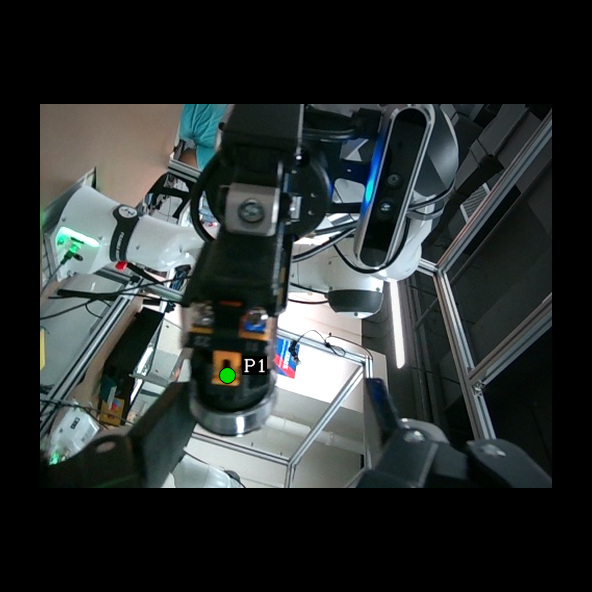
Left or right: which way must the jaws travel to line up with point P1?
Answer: left
